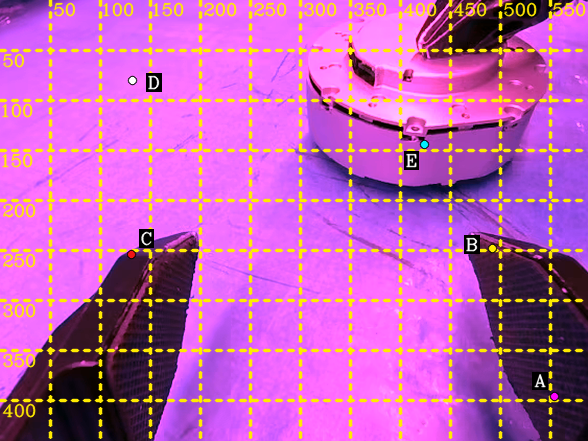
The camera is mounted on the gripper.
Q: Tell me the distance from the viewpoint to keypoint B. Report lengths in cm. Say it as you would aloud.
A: Nine centimetres.
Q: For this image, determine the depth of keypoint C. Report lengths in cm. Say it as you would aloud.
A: Eight centimetres.
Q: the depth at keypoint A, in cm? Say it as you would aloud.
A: Seven centimetres.
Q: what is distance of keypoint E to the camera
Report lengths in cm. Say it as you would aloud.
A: Fourteen centimetres.
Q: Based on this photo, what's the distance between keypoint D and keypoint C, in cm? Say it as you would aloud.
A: Twenty-three centimetres.
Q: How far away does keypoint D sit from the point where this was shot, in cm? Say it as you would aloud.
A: Twenty-seven centimetres.
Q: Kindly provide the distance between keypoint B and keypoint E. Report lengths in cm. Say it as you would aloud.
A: Six centimetres.
